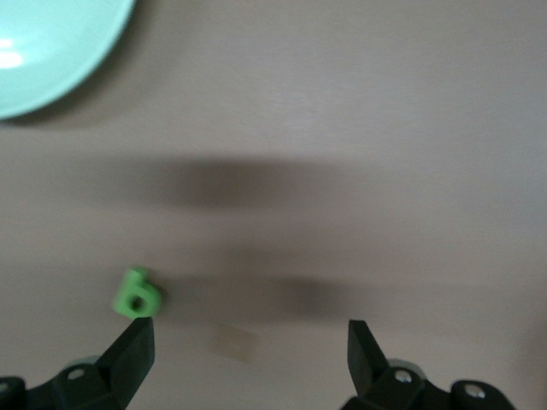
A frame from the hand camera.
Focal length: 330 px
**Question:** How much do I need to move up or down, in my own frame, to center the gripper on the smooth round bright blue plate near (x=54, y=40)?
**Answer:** Measured in the wrist cam image, the smooth round bright blue plate near (x=54, y=40)'s vertical distance from the end effector's aim line is 15.1 cm up.

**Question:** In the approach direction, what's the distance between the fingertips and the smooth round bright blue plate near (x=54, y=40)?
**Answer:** The axial distance from the jaws to the smooth round bright blue plate near (x=54, y=40) is 4.3 cm.

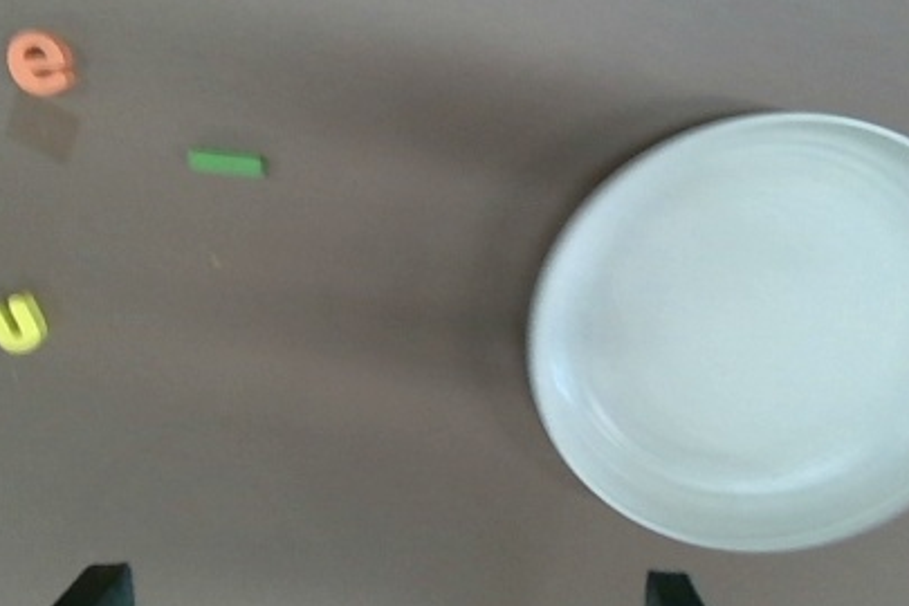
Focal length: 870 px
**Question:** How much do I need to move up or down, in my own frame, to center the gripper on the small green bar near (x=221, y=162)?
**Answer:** Measured in the wrist cam image, the small green bar near (x=221, y=162)'s vertical distance from the end effector's aim line is 8.2 cm up.

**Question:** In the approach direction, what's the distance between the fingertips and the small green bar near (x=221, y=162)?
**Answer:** The axial distance from the jaws to the small green bar near (x=221, y=162) is 22.5 cm.

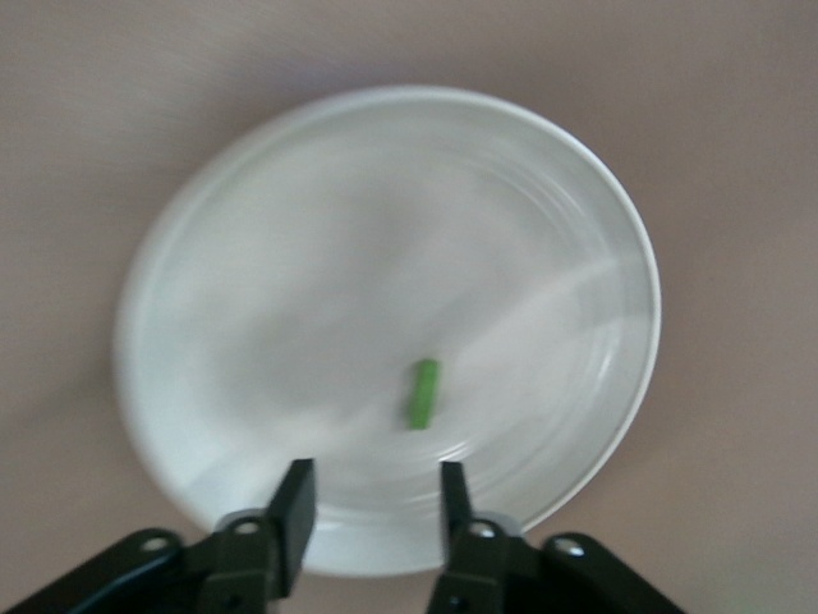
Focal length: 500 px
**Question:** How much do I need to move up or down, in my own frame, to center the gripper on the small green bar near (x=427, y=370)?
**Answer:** Measured in the wrist cam image, the small green bar near (x=427, y=370)'s vertical distance from the end effector's aim line is 2.9 cm up.

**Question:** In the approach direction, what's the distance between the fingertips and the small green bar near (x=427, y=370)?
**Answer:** The axial distance from the jaws to the small green bar near (x=427, y=370) is 4.7 cm.

